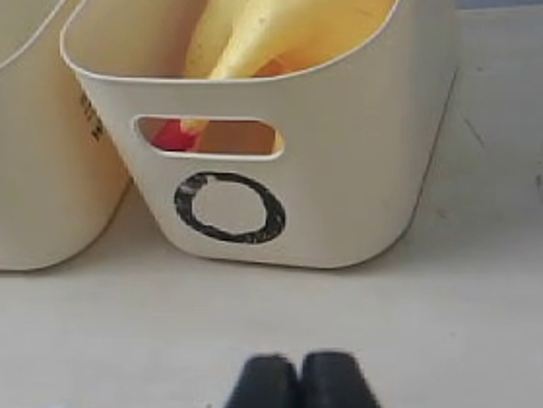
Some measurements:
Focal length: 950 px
Estimate the distance between the camera and the point at column 10, row 354. Give it in cm.
54.8
Where along the depth axis is the point at column 255, row 228, counting from the camera? Give it in cm.
51.6
From where this photo was taken, how far away is the point at column 291, row 212? Give it in cm.
49.4
